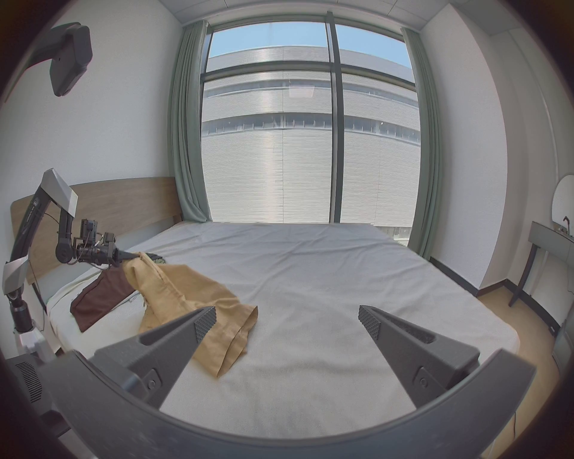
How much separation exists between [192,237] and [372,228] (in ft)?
4.861

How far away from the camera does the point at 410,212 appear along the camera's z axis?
1.396 metres

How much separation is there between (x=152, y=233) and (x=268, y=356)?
138.3cm

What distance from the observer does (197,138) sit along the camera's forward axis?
1223mm

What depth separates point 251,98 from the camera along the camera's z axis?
124.4 centimetres

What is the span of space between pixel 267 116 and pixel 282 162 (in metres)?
0.501

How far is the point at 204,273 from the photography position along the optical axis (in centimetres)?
61.9

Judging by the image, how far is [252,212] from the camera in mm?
1562

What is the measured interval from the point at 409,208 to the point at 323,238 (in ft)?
3.802

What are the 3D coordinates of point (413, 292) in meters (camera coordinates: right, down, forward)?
(0.483, 0.238, 0.456)

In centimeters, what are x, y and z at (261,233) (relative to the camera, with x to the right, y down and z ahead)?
(-18.7, 3.1, 114.0)

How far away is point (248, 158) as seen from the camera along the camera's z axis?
55.79 inches

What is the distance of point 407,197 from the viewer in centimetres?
136.4

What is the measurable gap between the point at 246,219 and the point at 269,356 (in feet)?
4.575

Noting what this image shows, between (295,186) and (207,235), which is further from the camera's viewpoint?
(295,186)

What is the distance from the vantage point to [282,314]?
1.392 ft

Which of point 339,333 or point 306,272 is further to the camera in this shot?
point 306,272

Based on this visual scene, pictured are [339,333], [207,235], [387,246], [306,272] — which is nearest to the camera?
[339,333]

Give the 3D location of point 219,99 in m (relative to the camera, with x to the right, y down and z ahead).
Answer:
(-0.690, -1.350, 1.234)

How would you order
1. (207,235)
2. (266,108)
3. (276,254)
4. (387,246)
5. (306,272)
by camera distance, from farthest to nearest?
(266,108), (207,235), (387,246), (276,254), (306,272)

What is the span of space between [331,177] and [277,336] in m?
1.464

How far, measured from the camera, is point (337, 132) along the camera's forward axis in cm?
123.4
